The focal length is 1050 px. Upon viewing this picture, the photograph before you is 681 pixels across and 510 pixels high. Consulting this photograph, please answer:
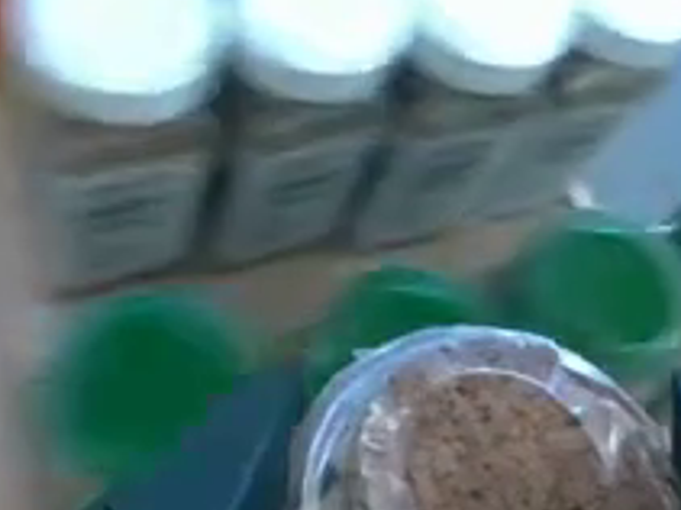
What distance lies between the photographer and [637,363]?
0.233m

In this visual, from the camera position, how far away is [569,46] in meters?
0.279

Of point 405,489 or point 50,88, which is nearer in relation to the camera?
point 405,489

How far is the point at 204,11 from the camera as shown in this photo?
9.43 inches

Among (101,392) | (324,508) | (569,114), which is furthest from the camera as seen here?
(569,114)

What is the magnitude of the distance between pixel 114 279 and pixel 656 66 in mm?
169

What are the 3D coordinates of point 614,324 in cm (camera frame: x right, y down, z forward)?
(6.3, 1.6, 23.9)

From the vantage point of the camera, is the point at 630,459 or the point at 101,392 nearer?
the point at 630,459

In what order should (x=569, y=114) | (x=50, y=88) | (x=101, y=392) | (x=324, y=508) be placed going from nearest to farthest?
(x=324, y=508) < (x=101, y=392) < (x=50, y=88) < (x=569, y=114)

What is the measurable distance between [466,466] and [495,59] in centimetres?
17.9

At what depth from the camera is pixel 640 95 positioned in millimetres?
306

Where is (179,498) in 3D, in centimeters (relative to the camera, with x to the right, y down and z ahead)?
(-1.2, 1.8, 7.7)

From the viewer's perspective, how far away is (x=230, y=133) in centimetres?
26.7

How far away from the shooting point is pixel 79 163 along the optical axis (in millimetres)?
251

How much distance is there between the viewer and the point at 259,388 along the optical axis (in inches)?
4.01

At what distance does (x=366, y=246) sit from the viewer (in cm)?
34.7

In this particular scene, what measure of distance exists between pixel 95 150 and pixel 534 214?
17.6cm

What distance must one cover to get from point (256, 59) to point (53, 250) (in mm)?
87

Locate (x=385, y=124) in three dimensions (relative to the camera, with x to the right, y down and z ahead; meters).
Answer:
(0.013, -0.035, 0.283)

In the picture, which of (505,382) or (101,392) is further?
(101,392)

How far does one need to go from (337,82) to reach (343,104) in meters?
0.014

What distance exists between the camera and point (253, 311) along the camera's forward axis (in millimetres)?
328

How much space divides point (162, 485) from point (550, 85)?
23.0 cm
